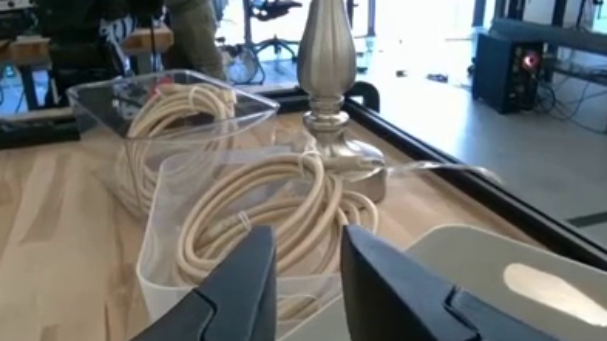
Does the frosted bin at (552, 297) lie closer than 40cm to the tips of the claw? Write 1 for yes and 0 for no.
1

